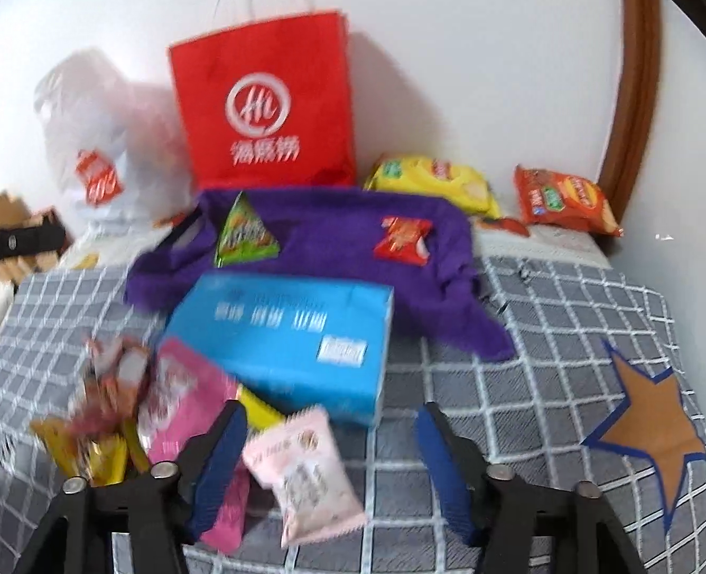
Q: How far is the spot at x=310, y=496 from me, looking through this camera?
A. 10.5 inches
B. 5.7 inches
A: B.
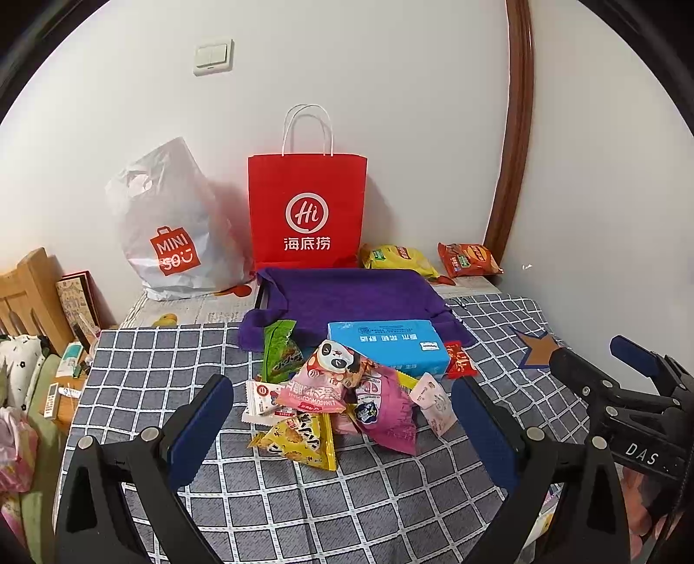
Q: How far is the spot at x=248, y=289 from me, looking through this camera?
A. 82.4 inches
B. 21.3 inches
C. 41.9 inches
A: B.
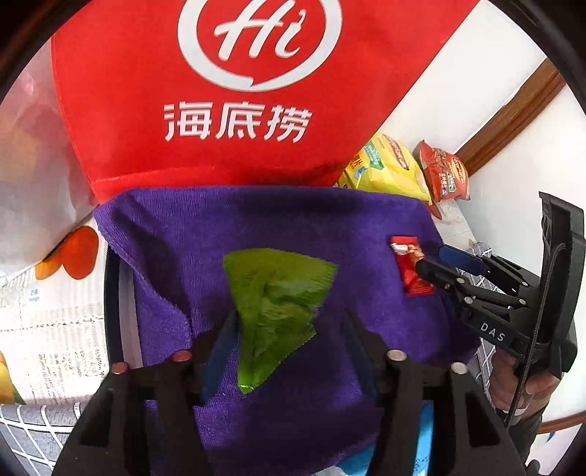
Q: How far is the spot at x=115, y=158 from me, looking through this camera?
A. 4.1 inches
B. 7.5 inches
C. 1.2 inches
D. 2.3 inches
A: A.
